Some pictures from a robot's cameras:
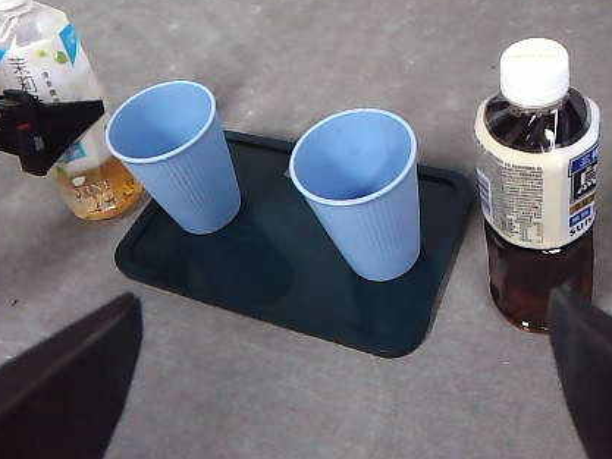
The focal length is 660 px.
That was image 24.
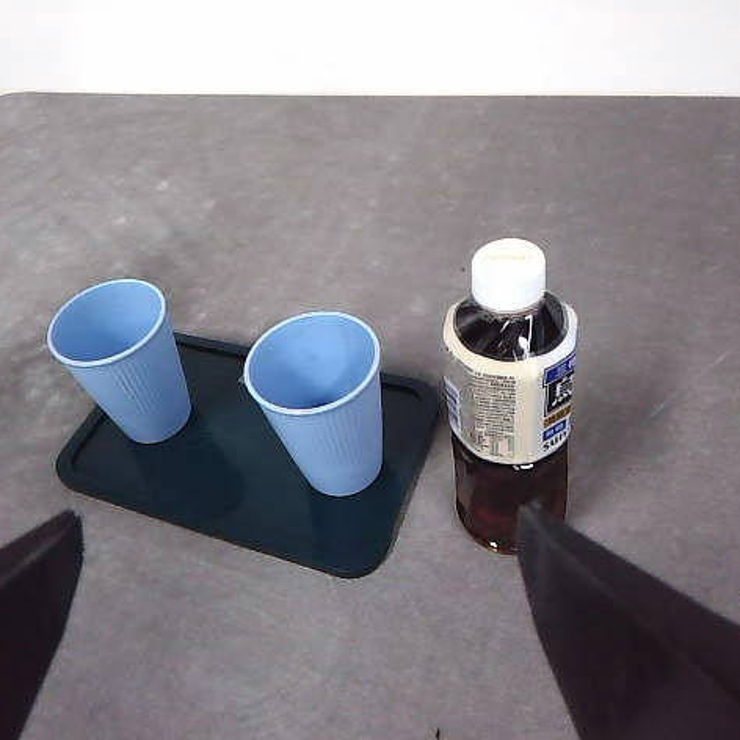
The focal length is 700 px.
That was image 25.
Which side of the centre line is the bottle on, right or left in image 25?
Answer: Right
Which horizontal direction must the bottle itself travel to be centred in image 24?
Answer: Left
